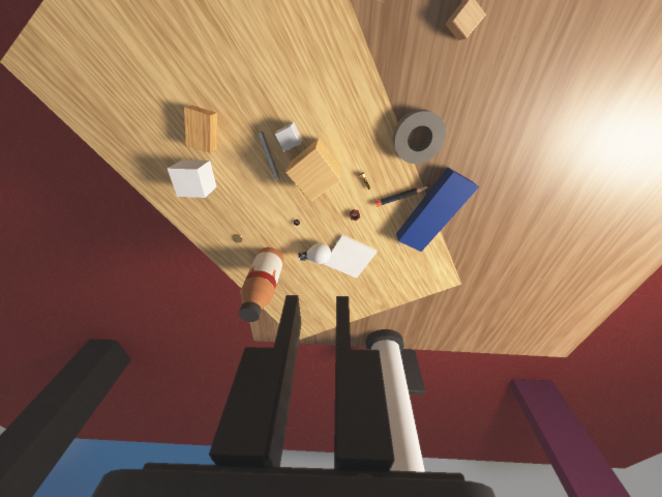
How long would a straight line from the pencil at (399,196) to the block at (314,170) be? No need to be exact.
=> 0.14 meters.
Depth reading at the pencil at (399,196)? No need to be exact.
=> 0.39 meters.
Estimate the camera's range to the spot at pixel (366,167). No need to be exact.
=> 0.37 meters.
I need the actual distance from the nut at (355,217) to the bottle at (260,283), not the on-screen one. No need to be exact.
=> 0.18 meters.
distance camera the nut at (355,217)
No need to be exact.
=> 0.42 meters.
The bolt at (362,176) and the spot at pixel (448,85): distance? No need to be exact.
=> 0.15 meters.
